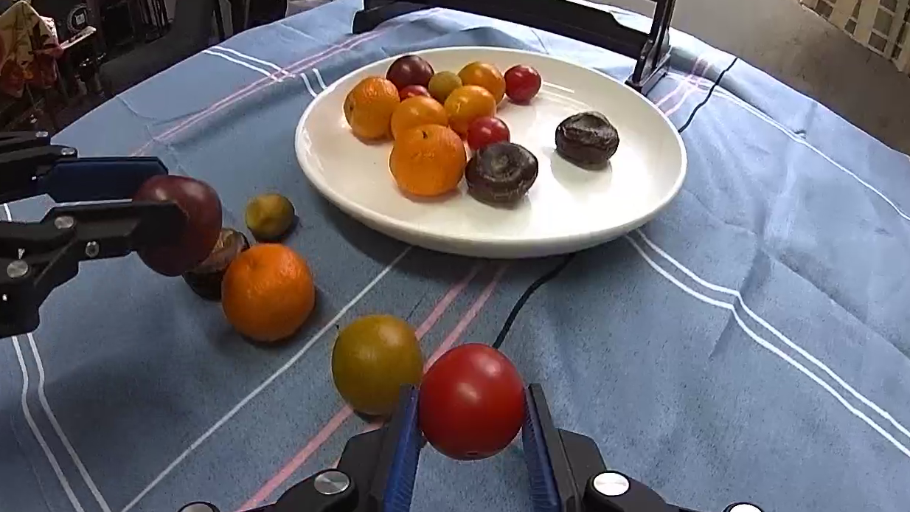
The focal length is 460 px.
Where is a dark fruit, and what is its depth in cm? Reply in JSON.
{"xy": [500, 172], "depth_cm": 24.9}
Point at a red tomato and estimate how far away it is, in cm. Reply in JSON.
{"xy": [471, 408], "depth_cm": 10.9}
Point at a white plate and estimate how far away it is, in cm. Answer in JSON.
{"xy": [574, 209], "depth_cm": 26.0}
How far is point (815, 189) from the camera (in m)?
0.318
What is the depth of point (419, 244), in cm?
21.6
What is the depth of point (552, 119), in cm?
33.2
